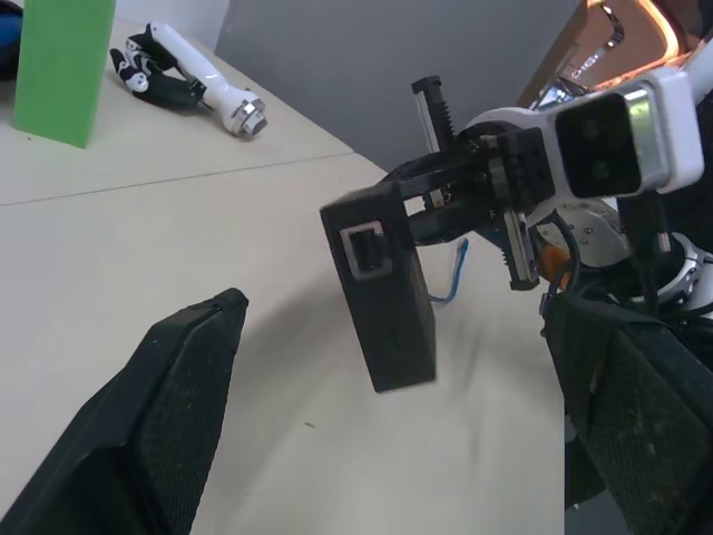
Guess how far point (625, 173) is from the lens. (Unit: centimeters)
Approx. 15.1 cm
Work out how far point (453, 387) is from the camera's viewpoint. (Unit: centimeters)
Approx. 32.7 cm
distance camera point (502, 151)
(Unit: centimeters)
Approx. 17.6 cm
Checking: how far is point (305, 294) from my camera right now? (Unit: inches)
Approx. 12.7 in
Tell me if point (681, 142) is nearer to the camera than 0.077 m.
No
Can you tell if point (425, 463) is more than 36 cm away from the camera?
No
